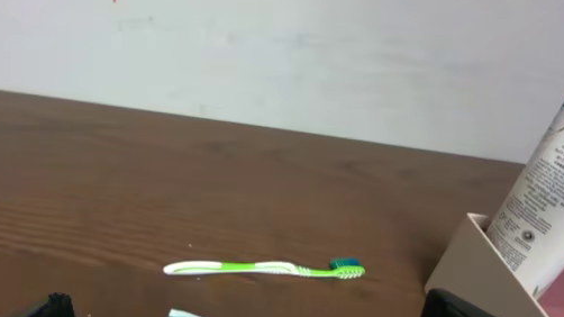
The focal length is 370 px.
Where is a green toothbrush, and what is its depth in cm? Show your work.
Position in the image: (345, 268)
Edge pixels: (164, 268), (363, 268)
Size in pixels = 363 - 164 = 199 px
Actual size ~ 18.8 cm
Depth = focal length * actual size / size in pixels = 370 * 18.8 / 199 = 35.0 cm
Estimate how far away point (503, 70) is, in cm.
54.8
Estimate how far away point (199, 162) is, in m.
0.490
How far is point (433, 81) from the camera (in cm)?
56.2
